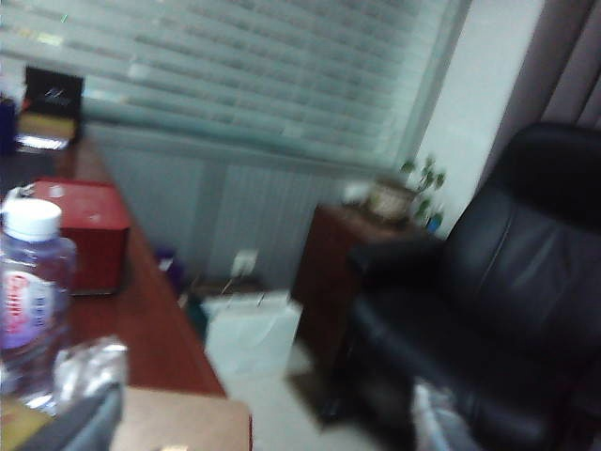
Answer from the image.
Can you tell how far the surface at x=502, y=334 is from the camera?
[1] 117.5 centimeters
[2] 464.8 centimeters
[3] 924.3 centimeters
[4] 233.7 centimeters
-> [1]
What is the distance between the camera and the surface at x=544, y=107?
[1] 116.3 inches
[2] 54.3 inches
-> [2]
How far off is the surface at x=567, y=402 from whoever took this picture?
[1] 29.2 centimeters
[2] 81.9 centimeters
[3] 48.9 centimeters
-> [2]
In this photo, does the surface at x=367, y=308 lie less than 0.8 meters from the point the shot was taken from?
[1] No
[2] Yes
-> [1]
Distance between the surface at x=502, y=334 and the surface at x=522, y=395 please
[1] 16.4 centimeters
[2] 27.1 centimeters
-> [2]
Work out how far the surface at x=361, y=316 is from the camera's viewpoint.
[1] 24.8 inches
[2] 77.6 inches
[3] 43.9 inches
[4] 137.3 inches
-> [3]
